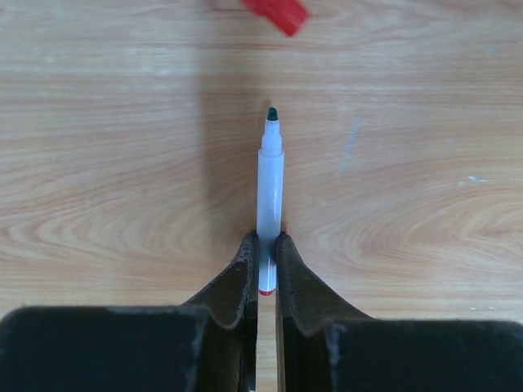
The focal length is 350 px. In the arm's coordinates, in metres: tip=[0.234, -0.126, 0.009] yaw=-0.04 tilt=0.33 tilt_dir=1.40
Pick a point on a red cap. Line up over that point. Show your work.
Red cap: pixel (284, 18)
Where the gripper would land: (269, 237)
Error right in the picture ≈ 0.004 m
Error up in the picture ≈ 0.084 m
Picture right, in the arm's axes = (cos(yaw), sin(yaw)) = (cos(-0.04), sin(-0.04)) = (0.999, -0.040)
Picture up, in the arm's axes = (-sin(yaw), cos(yaw)) = (0.040, 0.999)
Move = error right · picture right + error up · picture up = 0.004 · (0.999, -0.040) + 0.084 · (0.040, 0.999) = (0.007, 0.084) m
Target = tip + move = (0.234, -0.126) + (0.007, 0.084) = (0.241, -0.042) m
Distance to move = √(0.007² + 0.084²) = 0.084 m
Lined up to begin with (within 0.02 m)? 0.084 ≥ 0.02, so no
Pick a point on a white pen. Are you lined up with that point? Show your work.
White pen: pixel (270, 181)
Where the gripper would land: (269, 237)
Error right in the picture ≈ 0.000 m
Error up in the picture ≈ 0.030 m
Picture right, in the arm's axes = (cos(yaw), sin(yaw)) = (cos(-0.04), sin(-0.04)) = (0.999, -0.040)
Picture up, in the arm's axes = (-sin(yaw), cos(yaw)) = (0.040, 0.999)
Move = error right · picture right + error up · picture up = 0.000 · (0.999, -0.040) + 0.030 · (0.040, 0.999) = (0.001, 0.030) m
Target = tip + move = (0.234, -0.126) + (0.001, 0.030) = (0.235, -0.096) m
Distance to move = √(0.001² + 0.030²) = 0.030 m
Lined up (within 0.02 m)? 0.030 ≥ 0.02, so no
